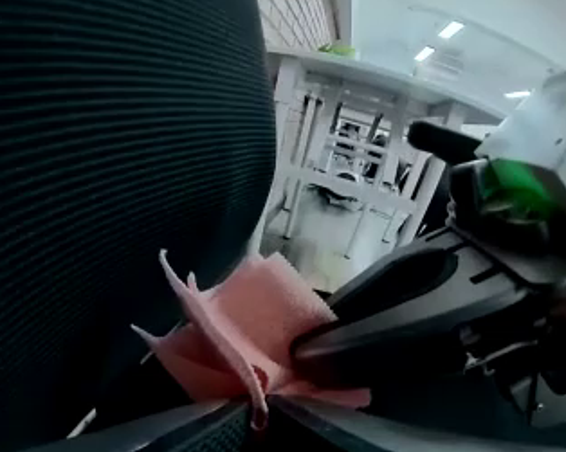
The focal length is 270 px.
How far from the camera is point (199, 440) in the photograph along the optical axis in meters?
0.060

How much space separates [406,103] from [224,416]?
75.3 cm

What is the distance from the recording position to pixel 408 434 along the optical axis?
6.0 cm

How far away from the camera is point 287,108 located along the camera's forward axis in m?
0.593

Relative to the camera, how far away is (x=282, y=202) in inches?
72.83

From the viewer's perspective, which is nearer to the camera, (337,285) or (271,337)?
(271,337)

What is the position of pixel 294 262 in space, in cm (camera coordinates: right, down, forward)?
(5.8, 17.2, 130.0)

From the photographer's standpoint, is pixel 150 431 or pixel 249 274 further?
pixel 249 274

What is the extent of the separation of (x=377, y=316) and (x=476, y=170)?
9.3cm

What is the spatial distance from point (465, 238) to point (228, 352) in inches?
5.26

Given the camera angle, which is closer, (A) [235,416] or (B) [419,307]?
(A) [235,416]

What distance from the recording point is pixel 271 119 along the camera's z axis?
0.208 metres

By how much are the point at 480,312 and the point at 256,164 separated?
16.3 cm

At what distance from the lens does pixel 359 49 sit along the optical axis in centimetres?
322.2

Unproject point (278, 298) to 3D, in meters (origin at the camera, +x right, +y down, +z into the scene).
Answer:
(-0.002, 0.035, 0.127)

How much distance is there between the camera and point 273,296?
127 mm

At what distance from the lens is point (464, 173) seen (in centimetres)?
13.5

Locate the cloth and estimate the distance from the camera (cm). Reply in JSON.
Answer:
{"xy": [251, 328], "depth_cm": 12.0}
